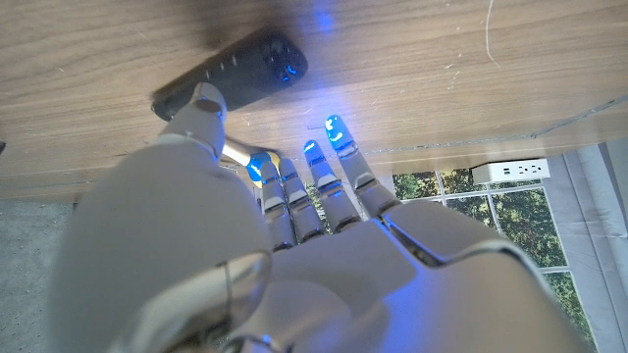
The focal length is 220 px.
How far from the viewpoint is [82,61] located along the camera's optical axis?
0.14 metres

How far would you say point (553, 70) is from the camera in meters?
0.19

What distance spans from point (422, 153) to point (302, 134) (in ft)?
0.88

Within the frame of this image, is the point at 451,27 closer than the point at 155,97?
Yes

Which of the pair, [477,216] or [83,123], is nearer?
[83,123]

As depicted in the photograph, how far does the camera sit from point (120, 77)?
6.37 inches

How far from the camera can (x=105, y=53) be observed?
5.48 inches

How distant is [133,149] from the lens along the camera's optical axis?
0.30 metres

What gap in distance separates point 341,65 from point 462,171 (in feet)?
2.01

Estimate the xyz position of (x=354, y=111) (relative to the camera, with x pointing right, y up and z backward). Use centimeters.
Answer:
(4.9, 6.9, -23.6)

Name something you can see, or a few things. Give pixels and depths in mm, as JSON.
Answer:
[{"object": "white power strip", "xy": [508, 172], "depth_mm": 549}]

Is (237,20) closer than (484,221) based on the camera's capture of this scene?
Yes

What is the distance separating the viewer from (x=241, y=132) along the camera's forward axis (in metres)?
0.27

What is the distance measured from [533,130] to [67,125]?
2.009 ft

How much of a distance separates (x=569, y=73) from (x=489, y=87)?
0.06 meters

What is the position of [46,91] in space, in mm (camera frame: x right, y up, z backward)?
(-203, 64, -170)

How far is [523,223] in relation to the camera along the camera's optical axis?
0.58m

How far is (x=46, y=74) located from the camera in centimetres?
15.3
